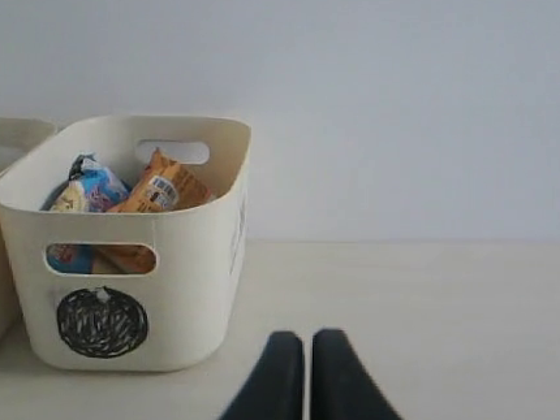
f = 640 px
How distant is the surface at 42,83 from the surface at 237,414?
Options: 122.1 centimetres | 63.2 centimetres
=> 63.2 centimetres
Quick sanity check: the surface at 237,414 more than 20 centimetres out from the camera?
Options: Yes | No
=> No
delta depth the surface at 87,135 vs the surface at 38,181?
Options: 33.4 centimetres | 8.6 centimetres | 16.9 centimetres
=> 8.6 centimetres
From this vantage point, how far off is the surface at 77,338?
Options: 49.8 centimetres | 126.1 centimetres | 79.2 centimetres
=> 49.8 centimetres
Camera-wise, the surface at 141,310 or the surface at 85,210, which is closer?
Options: the surface at 85,210 | the surface at 141,310
=> the surface at 141,310
Q: distance between the surface at 87,135 and the surface at 85,210?
Options: 5.5 centimetres | 2.9 centimetres | 10.8 centimetres | 1.5 centimetres
=> 10.8 centimetres
distance from camera to the surface at 42,83?
Options: 132.1 centimetres | 16.1 centimetres | 32.4 centimetres | 65.5 centimetres
=> 65.5 centimetres
Measure how far the surface at 38,181 and the surface at 77,338 are from each other.
Options: 20.3 centimetres | 14.2 centimetres | 10.0 centimetres | 7.0 centimetres
=> 14.2 centimetres
